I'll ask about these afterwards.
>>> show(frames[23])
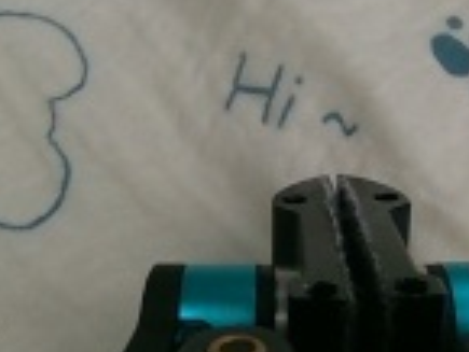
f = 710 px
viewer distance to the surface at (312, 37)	13.8 cm
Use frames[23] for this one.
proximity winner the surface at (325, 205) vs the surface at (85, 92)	The surface at (325, 205)
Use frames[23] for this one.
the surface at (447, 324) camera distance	7.5 cm
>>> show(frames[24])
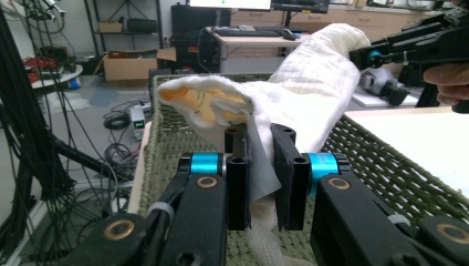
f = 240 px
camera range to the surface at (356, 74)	26.6 cm
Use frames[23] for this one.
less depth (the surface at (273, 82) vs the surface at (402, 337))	The surface at (402, 337)
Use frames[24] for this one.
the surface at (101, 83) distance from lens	254.4 cm
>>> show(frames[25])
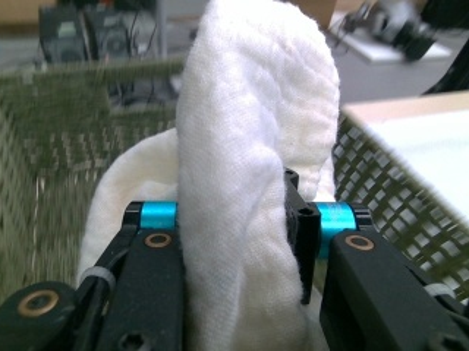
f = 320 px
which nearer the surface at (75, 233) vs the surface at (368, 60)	The surface at (75, 233)
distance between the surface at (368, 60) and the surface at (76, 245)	240.3 cm
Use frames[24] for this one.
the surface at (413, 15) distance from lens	280.5 cm
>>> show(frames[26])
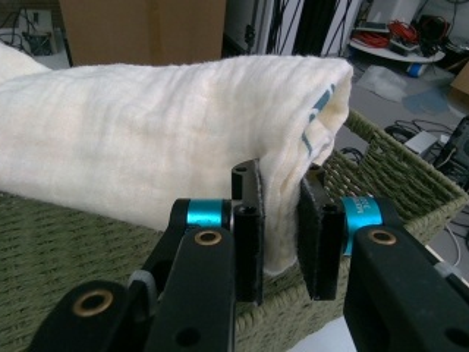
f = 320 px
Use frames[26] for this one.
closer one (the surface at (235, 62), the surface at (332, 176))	The surface at (235, 62)
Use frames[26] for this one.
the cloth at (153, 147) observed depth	13.1 cm
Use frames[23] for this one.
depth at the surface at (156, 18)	13.7 cm
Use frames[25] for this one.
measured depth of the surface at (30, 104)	25.7 cm
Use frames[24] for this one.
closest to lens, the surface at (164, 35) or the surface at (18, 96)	The surface at (18, 96)
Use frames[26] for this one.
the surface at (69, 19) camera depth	132.5 cm
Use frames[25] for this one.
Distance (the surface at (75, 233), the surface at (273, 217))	25.2 cm
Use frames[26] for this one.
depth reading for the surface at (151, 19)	143.0 cm
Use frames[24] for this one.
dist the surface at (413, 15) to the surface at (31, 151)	375.5 cm
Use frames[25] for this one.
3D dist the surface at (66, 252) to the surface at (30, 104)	13.0 cm
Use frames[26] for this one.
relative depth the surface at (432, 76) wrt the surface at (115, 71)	226.8 cm
